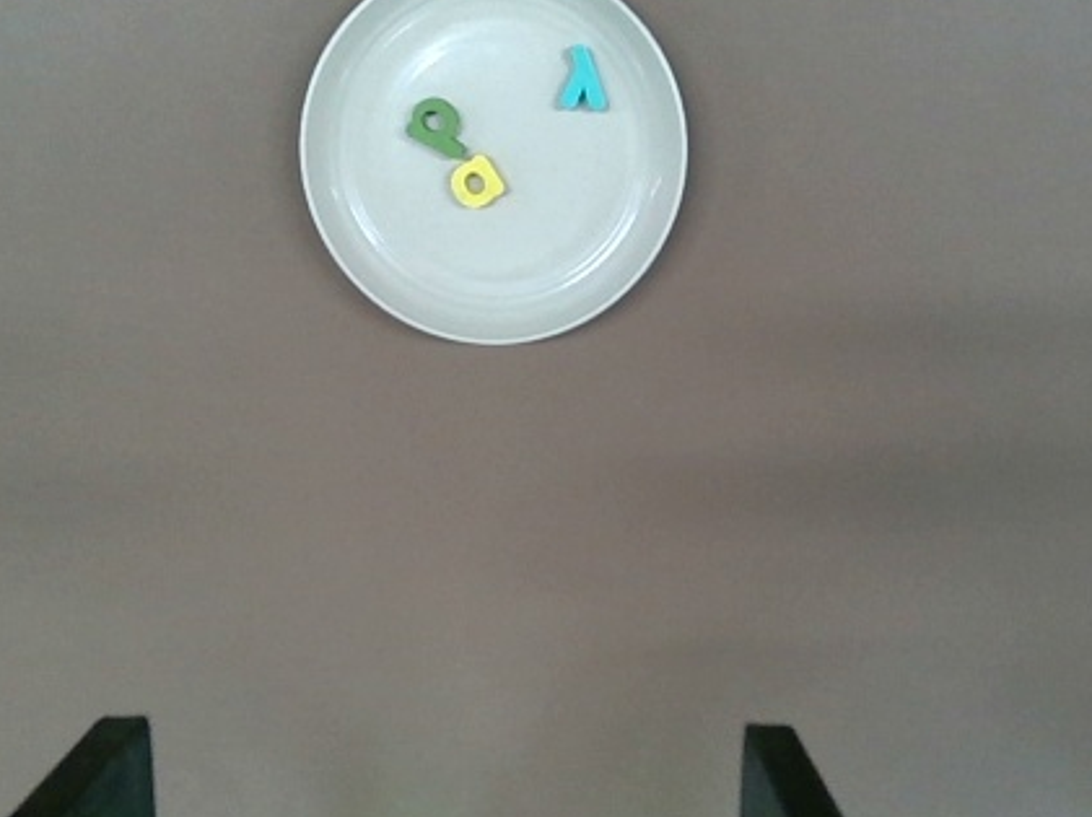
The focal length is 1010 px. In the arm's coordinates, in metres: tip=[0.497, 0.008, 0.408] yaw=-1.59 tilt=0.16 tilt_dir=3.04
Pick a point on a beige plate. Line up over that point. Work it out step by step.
Beige plate: at (517, 271)
Spot straight below the gripper: (505, 288)
Gap right in the picture ≈ 0.007 m
Gap up in the picture ≈ 0.009 m
Picture right, in the arm's axes = (cos(yaw), sin(yaw)) = (cos(-1.59), sin(-1.59)) = (-0.019, -1.000)
Picture up, in the arm's axes = (-sin(yaw), cos(yaw)) = (1.000, -0.019)
Move = gap right × picture right + gap up × picture up = 0.007 × (-0.019, -1.000) + 0.009 × (1.000, -0.019) = (0.009, -0.007) m
New position = tip + move = (0.497, 0.008) + (0.009, -0.007) = (0.506, 0.001) m
Distance to move = √(0.009² + (-0.007)²) = 0.011 m
Already lined up (within 0.02 m)? 0.011 < 0.02, so yes
